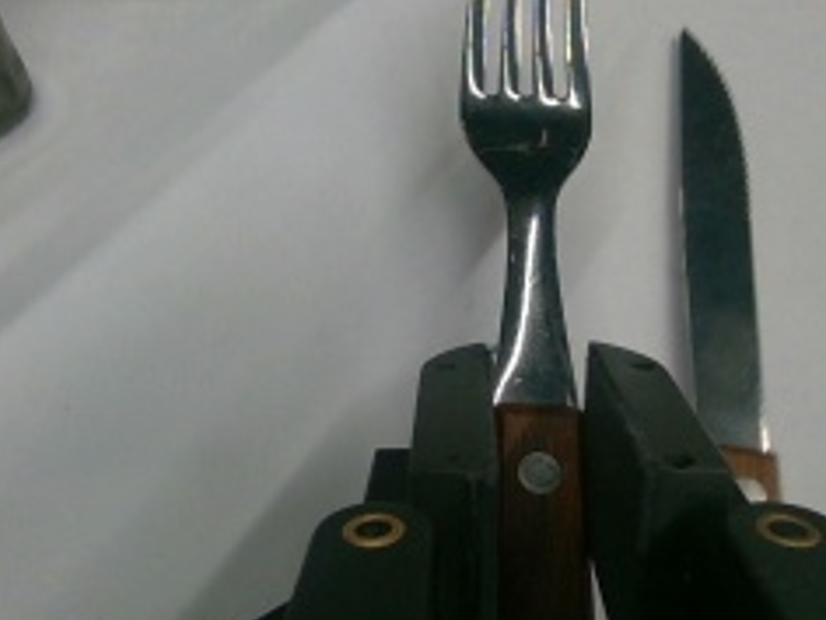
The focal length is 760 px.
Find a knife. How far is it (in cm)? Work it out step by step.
Pixel: (712, 173)
Opposite edges: (689, 270), (752, 263)
Size in the image = sqrt((752 - 689)^2 + (270 - 263)^2) = 63 px
Real size ≈ 1.3 cm
Distance from the camera = focal length * real size / size in the image = 760 * 1.3 / 63 = 15.7 cm
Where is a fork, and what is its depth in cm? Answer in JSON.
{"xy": [526, 113], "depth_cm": 12.0}
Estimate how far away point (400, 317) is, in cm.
13.9
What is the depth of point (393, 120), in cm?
16.0
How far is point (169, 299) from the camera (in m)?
0.136
